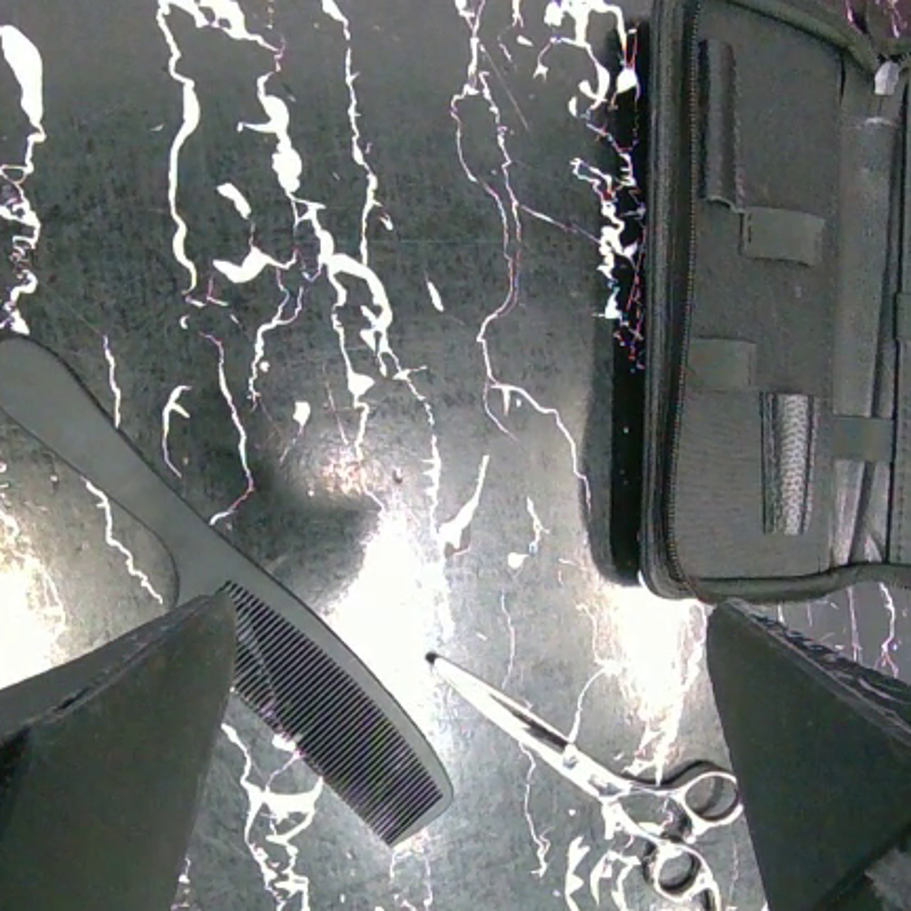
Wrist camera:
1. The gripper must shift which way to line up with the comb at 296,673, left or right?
left
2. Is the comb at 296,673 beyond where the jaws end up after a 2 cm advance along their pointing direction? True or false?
true
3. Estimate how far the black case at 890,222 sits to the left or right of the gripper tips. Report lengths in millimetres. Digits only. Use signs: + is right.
166
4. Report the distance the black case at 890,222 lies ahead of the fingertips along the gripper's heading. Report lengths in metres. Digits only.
0.222
